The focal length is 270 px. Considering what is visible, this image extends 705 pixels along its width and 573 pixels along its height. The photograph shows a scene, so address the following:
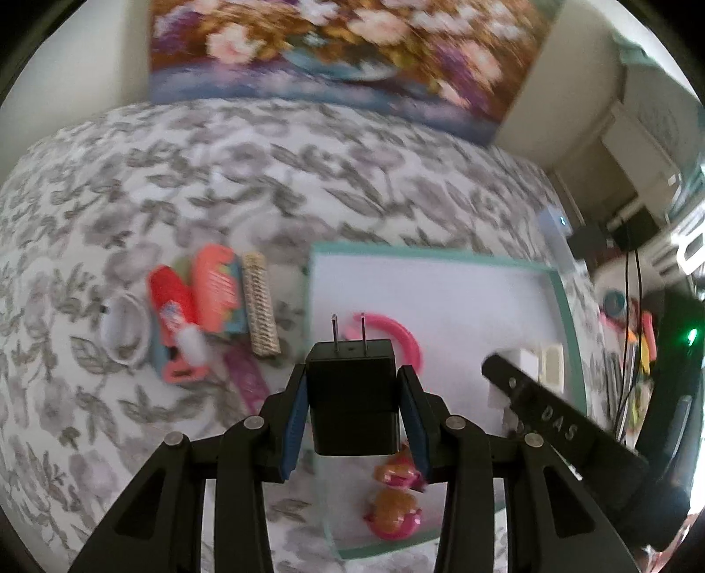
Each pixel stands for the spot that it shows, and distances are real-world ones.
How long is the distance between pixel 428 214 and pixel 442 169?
0.101m

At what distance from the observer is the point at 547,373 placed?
211mm

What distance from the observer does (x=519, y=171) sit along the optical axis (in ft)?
1.283

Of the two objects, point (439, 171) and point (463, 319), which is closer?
point (463, 319)

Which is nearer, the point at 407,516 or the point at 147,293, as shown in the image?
the point at 407,516

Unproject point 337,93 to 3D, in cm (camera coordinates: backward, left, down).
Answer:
(-31.4, 2.1, -31.1)

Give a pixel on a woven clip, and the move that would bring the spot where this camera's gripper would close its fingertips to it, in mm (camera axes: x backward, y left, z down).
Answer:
(262, 305), offset (-55, 63, -33)

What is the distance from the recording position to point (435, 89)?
0.300 metres

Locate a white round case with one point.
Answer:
(123, 330)

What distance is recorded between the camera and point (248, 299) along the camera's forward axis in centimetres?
18.4

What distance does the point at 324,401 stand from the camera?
0.116 m

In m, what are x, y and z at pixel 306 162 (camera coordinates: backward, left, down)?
(-0.268, 0.049, -0.155)

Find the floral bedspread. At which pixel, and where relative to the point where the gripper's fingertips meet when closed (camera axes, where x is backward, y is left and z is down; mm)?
[220, 176], offset (-107, 137, -167)

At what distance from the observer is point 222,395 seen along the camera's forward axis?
0.566 ft

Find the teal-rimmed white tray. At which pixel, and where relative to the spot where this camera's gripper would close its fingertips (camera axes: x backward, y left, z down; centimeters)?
[539, 310], offset (-13.5, -22.5, -2.6)

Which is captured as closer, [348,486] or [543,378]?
[348,486]

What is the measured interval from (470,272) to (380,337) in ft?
0.390

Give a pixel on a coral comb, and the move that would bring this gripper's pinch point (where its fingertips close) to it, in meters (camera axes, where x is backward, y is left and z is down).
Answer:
(218, 291), offset (-0.043, 0.092, -0.043)

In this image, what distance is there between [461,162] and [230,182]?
318 millimetres

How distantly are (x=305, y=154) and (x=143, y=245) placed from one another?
19.9 cm

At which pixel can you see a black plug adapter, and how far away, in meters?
(352, 396), 0.115 meters

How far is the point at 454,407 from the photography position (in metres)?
0.204

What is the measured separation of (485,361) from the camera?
17.3cm
